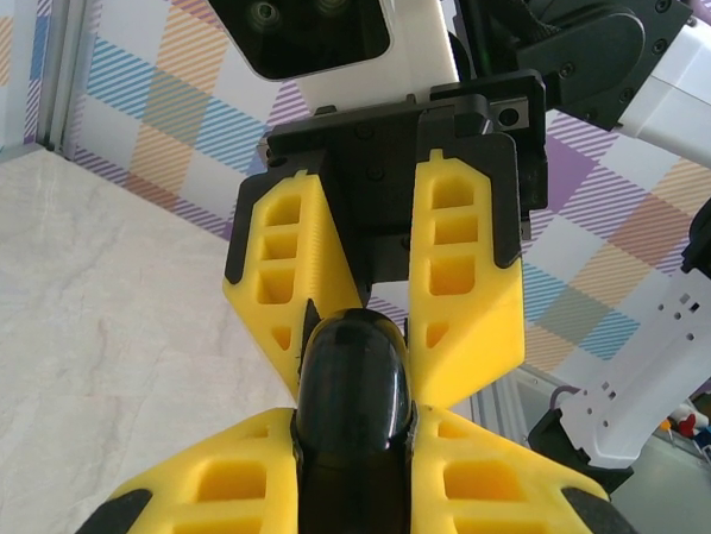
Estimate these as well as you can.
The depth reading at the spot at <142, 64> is 66.2 centimetres.
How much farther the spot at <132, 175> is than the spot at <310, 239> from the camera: 62.4 centimetres.
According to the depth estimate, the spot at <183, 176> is 73.8 centimetres from the camera.
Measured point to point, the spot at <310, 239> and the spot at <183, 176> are 68.1 centimetres apart.
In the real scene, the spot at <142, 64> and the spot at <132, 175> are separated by 17.5 centimetres, point to point.
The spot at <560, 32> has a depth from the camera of 18.6 centimetres.
